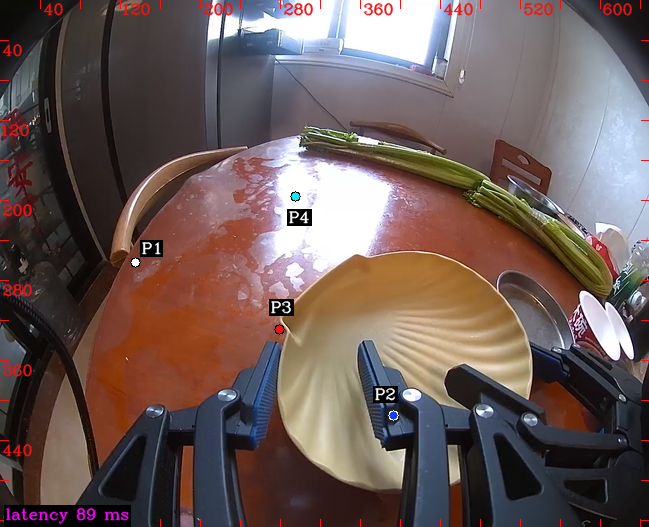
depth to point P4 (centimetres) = 30.8
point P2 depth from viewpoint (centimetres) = 7.1
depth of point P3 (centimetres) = 17.4
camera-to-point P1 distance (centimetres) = 19.6
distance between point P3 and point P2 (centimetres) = 11.6
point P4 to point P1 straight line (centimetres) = 20.8
